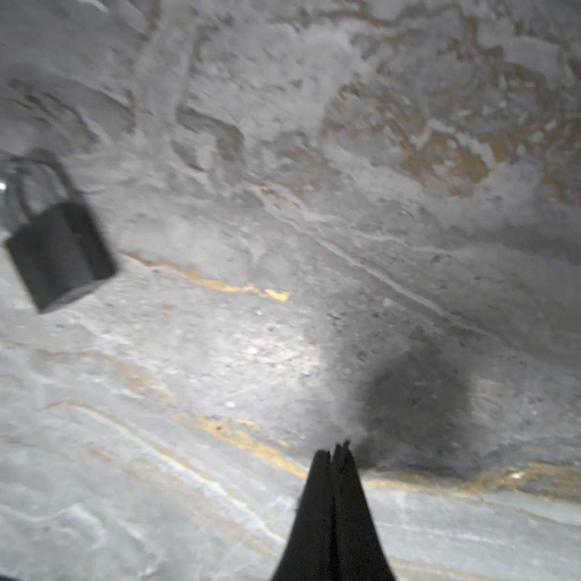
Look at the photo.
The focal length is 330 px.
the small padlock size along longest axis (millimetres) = 61
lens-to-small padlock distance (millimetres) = 113
